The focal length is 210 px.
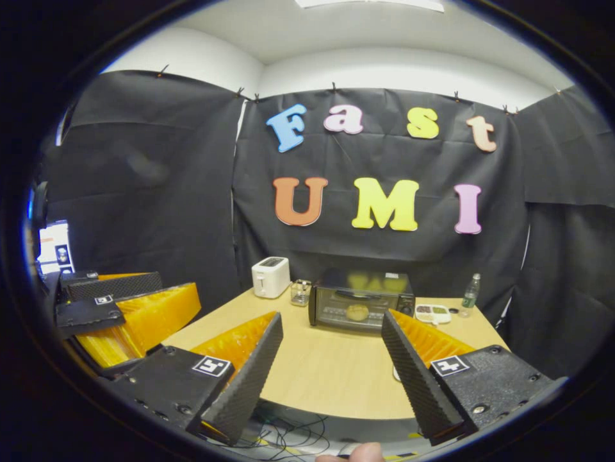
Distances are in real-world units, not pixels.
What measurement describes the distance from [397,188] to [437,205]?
246 millimetres

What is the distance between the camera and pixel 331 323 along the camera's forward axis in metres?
0.646

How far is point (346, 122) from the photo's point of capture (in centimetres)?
107.0

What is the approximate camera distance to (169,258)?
0.967 meters

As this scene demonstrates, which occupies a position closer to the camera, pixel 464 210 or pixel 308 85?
pixel 464 210

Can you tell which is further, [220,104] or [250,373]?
[220,104]

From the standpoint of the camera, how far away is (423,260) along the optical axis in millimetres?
954

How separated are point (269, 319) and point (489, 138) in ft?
5.074

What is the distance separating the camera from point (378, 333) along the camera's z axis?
59.6cm

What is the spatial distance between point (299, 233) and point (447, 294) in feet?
3.104

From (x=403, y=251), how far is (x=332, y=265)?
1.297 feet

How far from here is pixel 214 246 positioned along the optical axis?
1.129m

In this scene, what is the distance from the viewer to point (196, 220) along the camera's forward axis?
1.016 metres

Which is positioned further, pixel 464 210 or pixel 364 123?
pixel 364 123

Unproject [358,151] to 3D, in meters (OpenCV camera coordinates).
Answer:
(0.280, -0.515, 1.071)

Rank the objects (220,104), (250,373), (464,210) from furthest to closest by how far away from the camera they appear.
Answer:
(220,104) > (464,210) > (250,373)

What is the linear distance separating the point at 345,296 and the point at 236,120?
1.330m

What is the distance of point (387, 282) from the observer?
26.25 inches

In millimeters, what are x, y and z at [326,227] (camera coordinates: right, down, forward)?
(103, -22, 1129)

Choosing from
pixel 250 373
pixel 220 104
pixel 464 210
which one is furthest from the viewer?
pixel 220 104

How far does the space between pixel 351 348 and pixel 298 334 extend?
7.39 inches

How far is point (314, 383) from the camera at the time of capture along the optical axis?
15.48 inches

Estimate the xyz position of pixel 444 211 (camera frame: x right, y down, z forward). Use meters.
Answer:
(0.728, -0.124, 0.919)
